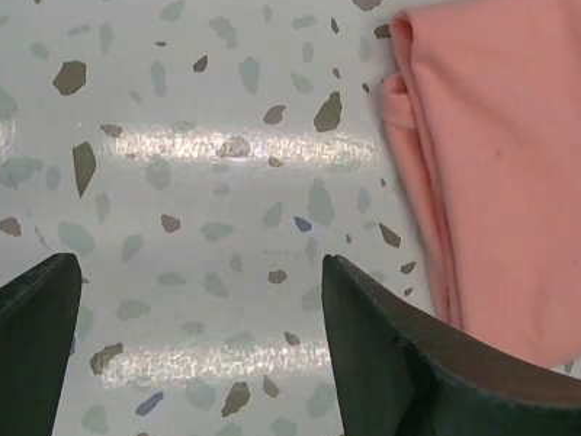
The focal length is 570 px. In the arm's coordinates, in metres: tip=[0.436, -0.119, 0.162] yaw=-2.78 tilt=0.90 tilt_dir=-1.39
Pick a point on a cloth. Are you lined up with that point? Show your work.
Cloth: at (535, 98)
Going straight down, the gripper lands at: (145, 231)
Offset right in the picture ≈ 0.215 m
Offset up in the picture ≈ 0.075 m
Picture right, in the arm's axes = (cos(yaw), sin(yaw)) = (cos(-2.78), sin(-2.78)) = (-0.935, -0.354)
Picture up, in the arm's axes = (-sin(yaw), cos(yaw)) = (0.354, -0.935)
Move = offset right × picture right + offset up × picture up = 0.215 × (-0.935, -0.354) + 0.075 × (0.354, -0.935) = (-0.174, -0.146) m
Goal = tip + move = (0.436, -0.119) + (-0.174, -0.146) = (0.262, -0.265) m
Distance to move = √((-0.174)² + (-0.146)²) = 0.227 m
Lined up (within 0.02 m)? 0.227 ≥ 0.02, so no
